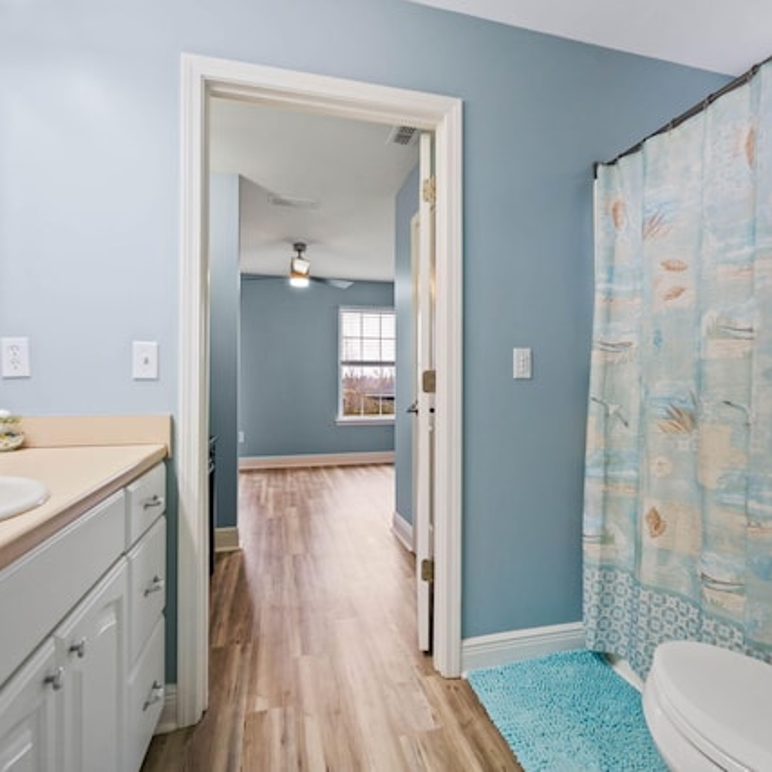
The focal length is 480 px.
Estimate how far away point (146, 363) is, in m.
1.477
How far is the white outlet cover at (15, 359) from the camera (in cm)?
141.1
